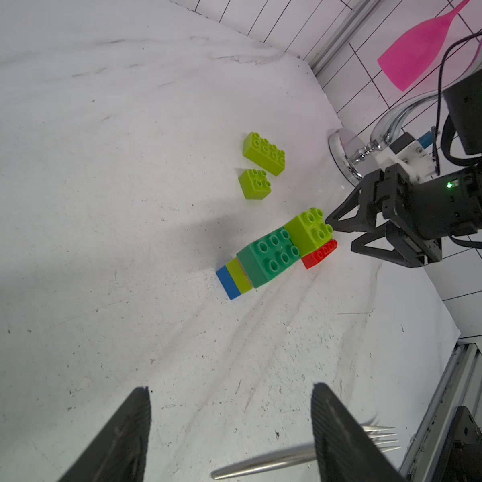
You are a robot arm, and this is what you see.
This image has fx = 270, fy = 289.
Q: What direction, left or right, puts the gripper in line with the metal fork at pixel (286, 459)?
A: I'd say right.
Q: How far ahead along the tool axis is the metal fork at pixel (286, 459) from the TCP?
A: Roughly 7.0 cm.
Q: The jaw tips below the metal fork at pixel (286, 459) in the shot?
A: No.
